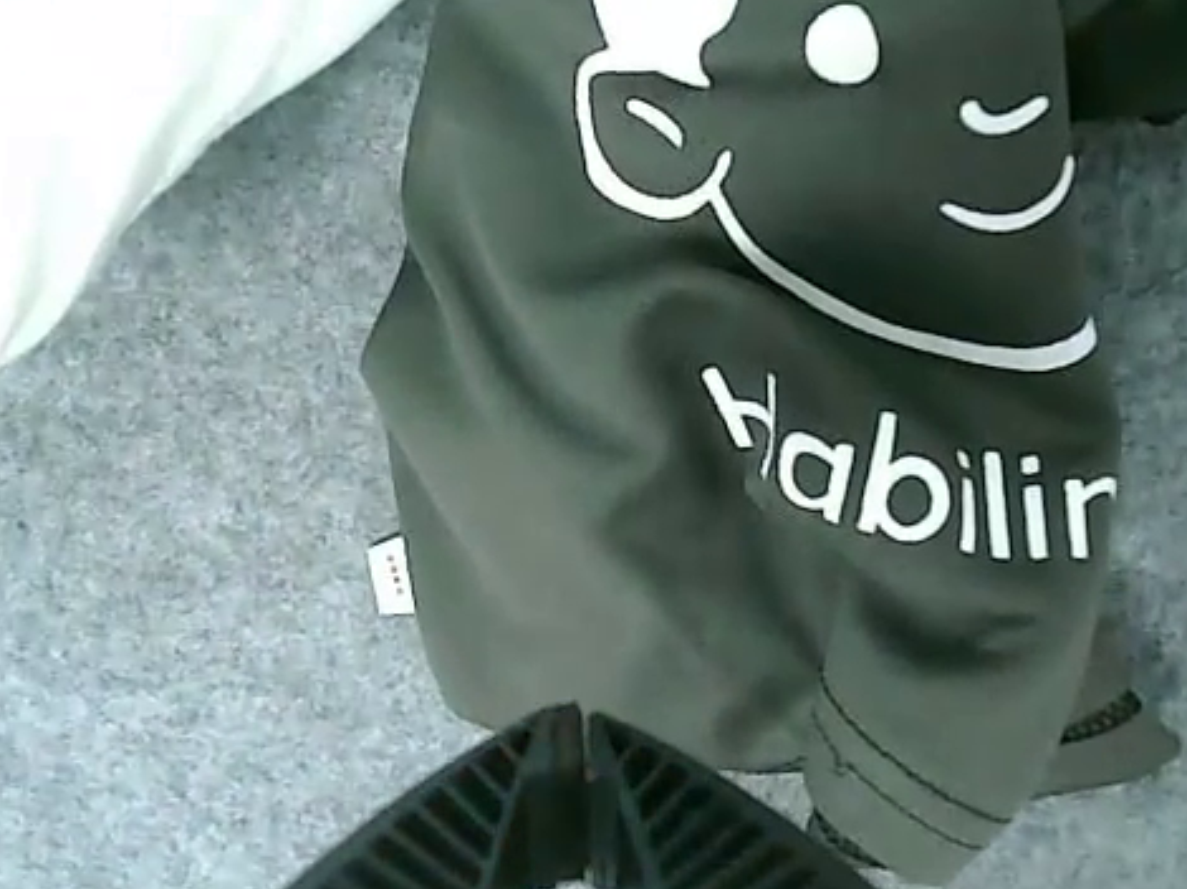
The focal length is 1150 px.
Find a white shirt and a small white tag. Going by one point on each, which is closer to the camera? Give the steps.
White shirt: pixel (41, 79), depth ≈ 12.7 cm
Small white tag: pixel (390, 559), depth ≈ 18.9 cm
Depths: 12.7 < 18.9
Closer: white shirt
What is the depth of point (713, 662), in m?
0.172
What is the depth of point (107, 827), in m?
0.198
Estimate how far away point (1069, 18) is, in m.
0.138
